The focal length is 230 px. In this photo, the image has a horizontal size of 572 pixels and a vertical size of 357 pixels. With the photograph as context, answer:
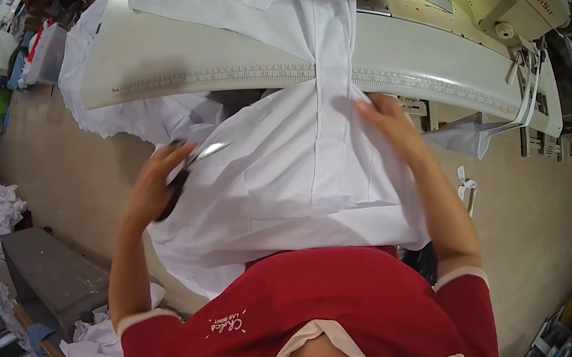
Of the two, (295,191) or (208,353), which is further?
(295,191)

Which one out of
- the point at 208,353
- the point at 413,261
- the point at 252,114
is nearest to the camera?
the point at 208,353

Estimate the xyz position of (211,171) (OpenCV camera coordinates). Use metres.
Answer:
(-0.138, -0.013, 0.406)

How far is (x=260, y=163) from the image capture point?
369 millimetres

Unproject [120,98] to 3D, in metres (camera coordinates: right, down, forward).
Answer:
(-0.311, -0.150, 0.325)

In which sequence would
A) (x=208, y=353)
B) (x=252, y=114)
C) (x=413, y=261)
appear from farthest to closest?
1. (x=413, y=261)
2. (x=252, y=114)
3. (x=208, y=353)

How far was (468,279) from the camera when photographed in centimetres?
21.0

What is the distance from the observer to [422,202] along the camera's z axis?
30.0 centimetres

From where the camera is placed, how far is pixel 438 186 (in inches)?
10.66

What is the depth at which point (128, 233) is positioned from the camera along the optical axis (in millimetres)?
250

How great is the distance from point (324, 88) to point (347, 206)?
0.579ft

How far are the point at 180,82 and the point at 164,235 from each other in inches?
13.93

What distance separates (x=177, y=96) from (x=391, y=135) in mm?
597

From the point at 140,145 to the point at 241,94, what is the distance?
0.820m

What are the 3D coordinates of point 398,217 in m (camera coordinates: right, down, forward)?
(0.189, 0.066, 0.344)

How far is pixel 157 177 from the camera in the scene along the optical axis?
271mm

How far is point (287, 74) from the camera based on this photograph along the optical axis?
29.7 cm

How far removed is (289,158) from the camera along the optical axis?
36.2cm

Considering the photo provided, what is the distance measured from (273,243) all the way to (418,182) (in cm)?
23.1

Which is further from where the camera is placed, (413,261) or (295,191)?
(413,261)

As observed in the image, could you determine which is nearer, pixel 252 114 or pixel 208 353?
pixel 208 353

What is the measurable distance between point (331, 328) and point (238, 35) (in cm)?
38.1

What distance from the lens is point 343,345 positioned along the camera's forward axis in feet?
0.510
